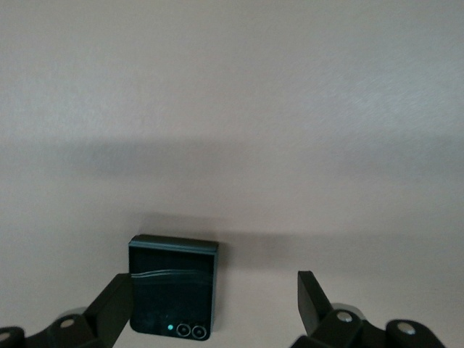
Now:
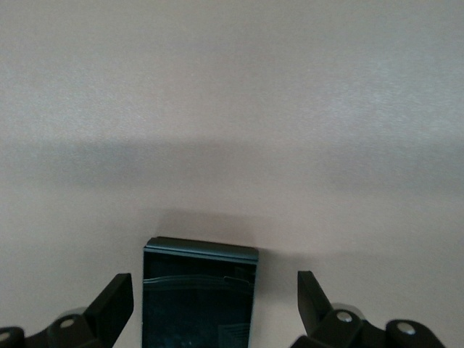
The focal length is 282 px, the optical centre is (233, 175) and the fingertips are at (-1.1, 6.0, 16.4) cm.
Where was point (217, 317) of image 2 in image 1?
[187, 296]
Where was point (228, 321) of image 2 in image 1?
[195, 298]
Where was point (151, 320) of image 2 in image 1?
[137, 299]
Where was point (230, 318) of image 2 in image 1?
[196, 295]
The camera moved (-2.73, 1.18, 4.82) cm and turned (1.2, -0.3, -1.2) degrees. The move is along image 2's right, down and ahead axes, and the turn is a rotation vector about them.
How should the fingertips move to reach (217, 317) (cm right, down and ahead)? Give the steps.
Same point in image 1: (187, 296)
Lens distortion: small
Corrected for the turn = (187, 296) rotated by (-1.2, 0.3, 1.2) degrees = (185, 302)
Disparity in x = 185 - 217 = -32 px
Pixels from centre = 185 - 233 = -48 px
Depth = (focal length * move right - pixels from centre * move ahead) / disparity = (282 * (-2.73) - (-48) * 4.82) / (-32) = (-769.86 - (-231.36)) / (-32) = -538.5 / (-32) = 16.8 cm
Right of the camera = (x - centre x) * depth / focal length = (217 - 233) * 16.8 / 282 = -1.0 cm
Down from the camera = (y - centre y) * depth / focal length = (317 - 175) * 16.8 / 282 = 8.5 cm
Offset = (right, down, depth) - fingertips = (-1.0, 8.5, 16.8) - (-1.1, 6.0, 16.4) = (0.1, 2.5, 0.4) cm
Between the fingers? no
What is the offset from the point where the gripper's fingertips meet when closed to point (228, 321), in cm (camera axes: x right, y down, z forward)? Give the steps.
Same point in image 1: (195, 298)
Lens distortion: small
Corrected for the turn = (195, 298) rotated by (-1.2, 0.3, 1.2) degrees = (194, 304)
Disparity in x = 194 - 228 = -34 px
Pixels from centre = 194 - 233 = -39 px
Depth = (focal length * move right - pixels from centre * move ahead) / disparity = (282 * (-2.73) - (-39) * 4.82) / (-34) = (-769.86 - (-187.98)) / (-34) = -581.88 / (-34) = 17.1 cm
Right of the camera = (x - centre x) * depth / focal length = (228 - 233) * 17.1 / 282 = -0.3 cm
Down from the camera = (y - centre y) * depth / focal length = (321 - 175) * 17.1 / 282 = 8.9 cm
Offset = (right, down, depth) - fingertips = (-0.3, 8.9, 17.1) - (-1.1, 6.0, 16.4) = (0.8, 2.9, 0.7) cm
Between the fingers? no
